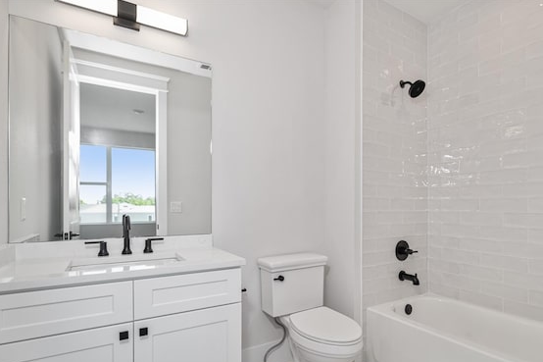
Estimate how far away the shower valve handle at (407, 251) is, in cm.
241.2
